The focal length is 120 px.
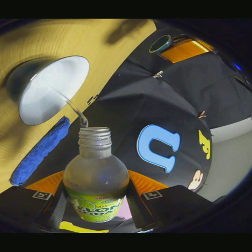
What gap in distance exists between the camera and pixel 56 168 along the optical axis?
384 millimetres

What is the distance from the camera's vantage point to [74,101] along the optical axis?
12.26 inches

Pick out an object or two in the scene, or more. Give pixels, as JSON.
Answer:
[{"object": "lid", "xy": [160, 43]}, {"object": "teacup", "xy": [51, 89]}]

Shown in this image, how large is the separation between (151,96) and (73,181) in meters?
0.577

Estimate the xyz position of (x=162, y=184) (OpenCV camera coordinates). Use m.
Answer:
(0.043, 0.066, 0.096)

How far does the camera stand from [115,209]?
0.316 ft

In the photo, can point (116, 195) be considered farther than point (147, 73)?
No

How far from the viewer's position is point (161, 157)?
0.557 meters

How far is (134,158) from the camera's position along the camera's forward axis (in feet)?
1.715

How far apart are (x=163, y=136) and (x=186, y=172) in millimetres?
314

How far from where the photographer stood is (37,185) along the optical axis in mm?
66

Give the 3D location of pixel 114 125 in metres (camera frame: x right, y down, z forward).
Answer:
(-0.056, -0.001, 0.571)

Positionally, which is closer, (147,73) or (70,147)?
(70,147)

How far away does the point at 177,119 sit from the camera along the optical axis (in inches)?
24.85

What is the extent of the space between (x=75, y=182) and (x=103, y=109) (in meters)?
0.536

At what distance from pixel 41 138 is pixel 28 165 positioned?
110 mm

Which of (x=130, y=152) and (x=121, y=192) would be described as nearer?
(x=121, y=192)

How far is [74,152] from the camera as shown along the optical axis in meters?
0.447
